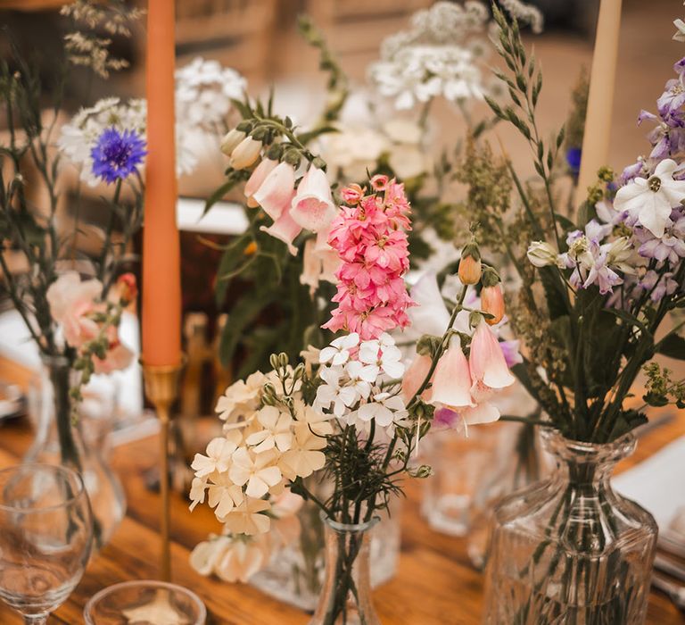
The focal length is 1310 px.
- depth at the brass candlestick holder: 85.5 centimetres
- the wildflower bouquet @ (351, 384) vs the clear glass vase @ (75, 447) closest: The wildflower bouquet
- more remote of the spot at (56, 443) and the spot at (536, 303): The spot at (56, 443)
